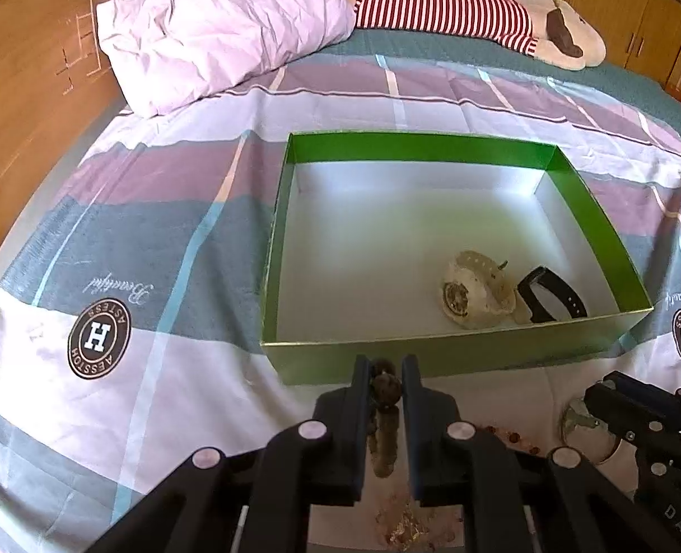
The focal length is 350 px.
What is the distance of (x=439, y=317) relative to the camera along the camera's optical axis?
26.2 cm

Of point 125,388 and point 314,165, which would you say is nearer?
point 125,388

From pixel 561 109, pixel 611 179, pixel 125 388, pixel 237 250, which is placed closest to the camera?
pixel 125 388

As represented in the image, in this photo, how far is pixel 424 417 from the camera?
83 mm

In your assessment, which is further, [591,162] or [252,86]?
[252,86]

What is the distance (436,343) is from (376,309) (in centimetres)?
9.0

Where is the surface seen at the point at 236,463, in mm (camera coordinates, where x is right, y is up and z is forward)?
(-26, -45, 72)

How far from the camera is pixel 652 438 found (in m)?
0.083

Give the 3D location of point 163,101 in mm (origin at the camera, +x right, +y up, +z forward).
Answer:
(-301, 283, 461)

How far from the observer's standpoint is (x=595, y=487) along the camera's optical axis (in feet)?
0.154

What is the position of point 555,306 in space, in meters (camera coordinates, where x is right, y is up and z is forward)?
(0.188, -0.027, 0.260)

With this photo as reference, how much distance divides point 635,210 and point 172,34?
2.643 feet

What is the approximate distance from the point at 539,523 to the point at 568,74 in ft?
3.337

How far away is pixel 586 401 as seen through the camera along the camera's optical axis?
13.7cm

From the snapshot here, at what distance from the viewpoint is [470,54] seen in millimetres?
662

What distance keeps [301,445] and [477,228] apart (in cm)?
29.6

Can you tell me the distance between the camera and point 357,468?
0.068 m

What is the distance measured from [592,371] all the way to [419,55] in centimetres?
70.4

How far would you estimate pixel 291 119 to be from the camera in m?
0.445

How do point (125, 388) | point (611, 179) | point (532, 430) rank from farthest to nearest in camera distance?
point (611, 179), point (125, 388), point (532, 430)

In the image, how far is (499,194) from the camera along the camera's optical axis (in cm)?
34.3

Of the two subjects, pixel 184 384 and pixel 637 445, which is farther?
pixel 184 384

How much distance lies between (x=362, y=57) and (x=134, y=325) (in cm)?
62.7
